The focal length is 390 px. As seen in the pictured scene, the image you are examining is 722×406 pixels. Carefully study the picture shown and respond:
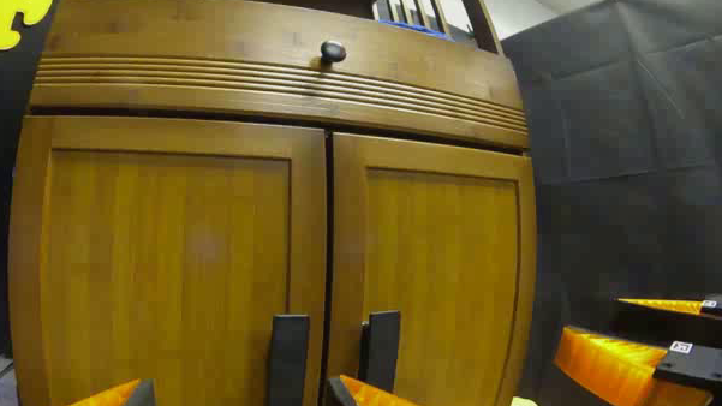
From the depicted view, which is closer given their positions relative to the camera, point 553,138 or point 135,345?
point 135,345

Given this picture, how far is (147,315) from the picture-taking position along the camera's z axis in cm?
25.8

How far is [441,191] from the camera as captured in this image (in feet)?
1.27

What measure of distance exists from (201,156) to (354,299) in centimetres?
19.4

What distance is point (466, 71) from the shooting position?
17.57 inches

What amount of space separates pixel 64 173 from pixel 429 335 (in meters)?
0.38

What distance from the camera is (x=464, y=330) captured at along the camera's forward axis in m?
0.39

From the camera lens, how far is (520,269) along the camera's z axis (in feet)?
1.42

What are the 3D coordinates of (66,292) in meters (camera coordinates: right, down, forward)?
(-0.222, 0.083, 0.226)

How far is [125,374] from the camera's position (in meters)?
0.24

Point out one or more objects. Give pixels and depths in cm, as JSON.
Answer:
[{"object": "dark vertical handle", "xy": [287, 378], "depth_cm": 28.2}, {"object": "brown wooden shoe cabinet", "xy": [268, 88], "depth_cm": 32.7}, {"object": "round dark knob", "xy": [332, 52], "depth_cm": 34.7}]

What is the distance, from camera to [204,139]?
0.29 metres

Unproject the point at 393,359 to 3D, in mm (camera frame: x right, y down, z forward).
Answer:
(38, 156, 320)

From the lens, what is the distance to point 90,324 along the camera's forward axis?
23.3cm

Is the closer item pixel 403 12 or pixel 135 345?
pixel 135 345

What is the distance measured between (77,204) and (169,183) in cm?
8.0

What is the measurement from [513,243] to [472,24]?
38.8 cm

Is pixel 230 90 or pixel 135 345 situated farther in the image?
pixel 230 90
